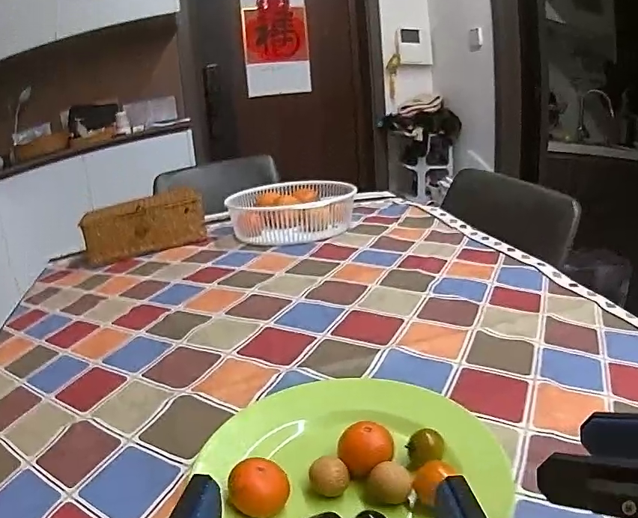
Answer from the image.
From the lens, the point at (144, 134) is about 1.79 m away.
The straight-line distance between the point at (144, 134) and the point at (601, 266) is 2.20 m.
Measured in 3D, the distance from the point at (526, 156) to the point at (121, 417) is 1.99 m.
